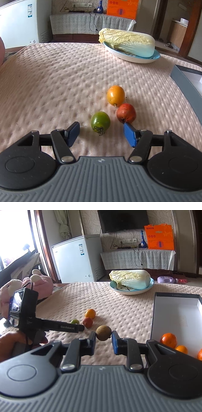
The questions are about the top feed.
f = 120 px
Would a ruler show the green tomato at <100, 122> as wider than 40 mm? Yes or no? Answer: no
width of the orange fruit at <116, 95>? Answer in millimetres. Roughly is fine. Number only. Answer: 33
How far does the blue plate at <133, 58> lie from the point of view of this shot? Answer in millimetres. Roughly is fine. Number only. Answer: 302
